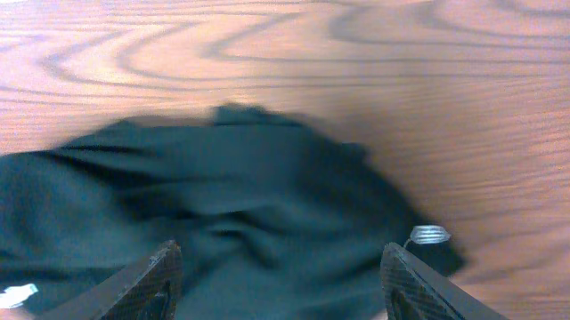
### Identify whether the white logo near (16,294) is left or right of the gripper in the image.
left

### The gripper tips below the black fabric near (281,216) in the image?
yes

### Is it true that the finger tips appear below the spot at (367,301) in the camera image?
no

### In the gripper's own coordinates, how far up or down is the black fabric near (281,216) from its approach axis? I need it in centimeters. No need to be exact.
down by 8

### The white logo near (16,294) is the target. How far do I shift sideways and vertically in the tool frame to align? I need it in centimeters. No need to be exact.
left by 24 / down by 15

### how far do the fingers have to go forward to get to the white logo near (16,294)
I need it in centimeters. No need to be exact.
11

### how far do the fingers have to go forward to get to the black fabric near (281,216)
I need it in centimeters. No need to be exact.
14

